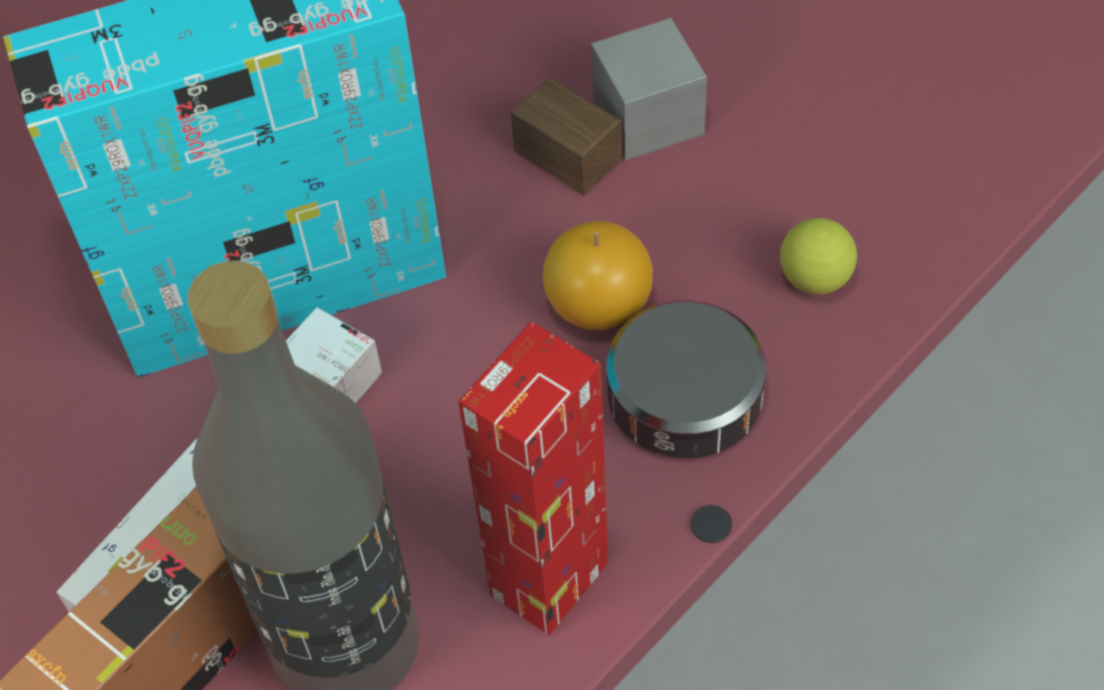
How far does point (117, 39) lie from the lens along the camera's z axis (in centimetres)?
83.6

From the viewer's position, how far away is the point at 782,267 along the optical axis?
0.98 metres

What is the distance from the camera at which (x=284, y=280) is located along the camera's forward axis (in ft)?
3.16

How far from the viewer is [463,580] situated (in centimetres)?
90.6

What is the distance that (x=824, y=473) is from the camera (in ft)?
6.12

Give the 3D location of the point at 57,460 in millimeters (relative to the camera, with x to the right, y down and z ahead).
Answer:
(-270, 63, 958)

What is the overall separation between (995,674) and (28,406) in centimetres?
108.9

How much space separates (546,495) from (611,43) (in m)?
0.36

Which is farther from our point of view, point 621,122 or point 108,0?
point 108,0

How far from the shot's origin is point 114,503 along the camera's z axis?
3.087 ft

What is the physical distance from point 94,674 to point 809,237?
0.44 m

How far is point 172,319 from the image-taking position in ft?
3.13

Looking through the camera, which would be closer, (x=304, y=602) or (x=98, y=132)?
(x=304, y=602)

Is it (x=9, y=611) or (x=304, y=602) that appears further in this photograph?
(x=9, y=611)

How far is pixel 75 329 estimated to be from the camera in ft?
3.30

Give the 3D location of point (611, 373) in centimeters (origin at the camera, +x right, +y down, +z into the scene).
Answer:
(3.2, 1.5, 93.3)

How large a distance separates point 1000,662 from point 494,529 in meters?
1.05
